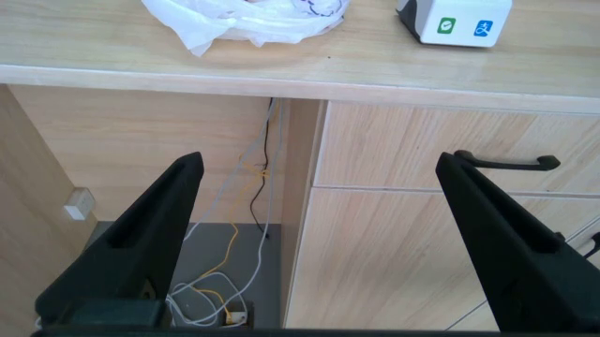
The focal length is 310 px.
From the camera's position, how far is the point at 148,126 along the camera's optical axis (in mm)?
967

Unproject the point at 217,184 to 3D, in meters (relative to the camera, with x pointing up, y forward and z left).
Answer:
(-0.039, 1.162, 0.314)

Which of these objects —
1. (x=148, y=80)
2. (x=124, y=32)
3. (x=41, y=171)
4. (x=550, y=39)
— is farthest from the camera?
(x=41, y=171)

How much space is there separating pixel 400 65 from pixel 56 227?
1.203 meters

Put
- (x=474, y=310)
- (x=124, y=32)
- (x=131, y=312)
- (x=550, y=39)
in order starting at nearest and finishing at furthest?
(x=131, y=312), (x=124, y=32), (x=550, y=39), (x=474, y=310)

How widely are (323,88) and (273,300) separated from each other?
1010 millimetres

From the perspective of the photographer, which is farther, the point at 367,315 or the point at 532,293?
the point at 367,315

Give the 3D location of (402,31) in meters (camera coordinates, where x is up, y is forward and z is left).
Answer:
(0.189, 0.411, -0.133)

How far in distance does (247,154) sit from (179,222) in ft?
3.161

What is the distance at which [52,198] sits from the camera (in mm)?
1024

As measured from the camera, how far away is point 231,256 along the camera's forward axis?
4.045 ft

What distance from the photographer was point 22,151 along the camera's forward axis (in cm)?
91.2

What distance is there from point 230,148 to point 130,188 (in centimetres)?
44.9

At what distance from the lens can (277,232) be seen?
1307mm

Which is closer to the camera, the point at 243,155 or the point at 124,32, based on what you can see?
the point at 124,32

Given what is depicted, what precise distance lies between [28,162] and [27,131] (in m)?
0.092

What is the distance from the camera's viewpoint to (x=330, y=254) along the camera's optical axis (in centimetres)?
52.2

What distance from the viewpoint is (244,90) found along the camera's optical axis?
291 mm

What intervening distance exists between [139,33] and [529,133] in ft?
1.462

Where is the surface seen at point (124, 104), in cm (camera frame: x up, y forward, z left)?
(20.6, 91.0, 52.0)

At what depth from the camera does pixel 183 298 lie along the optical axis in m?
1.127

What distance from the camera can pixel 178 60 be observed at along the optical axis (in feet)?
1.012
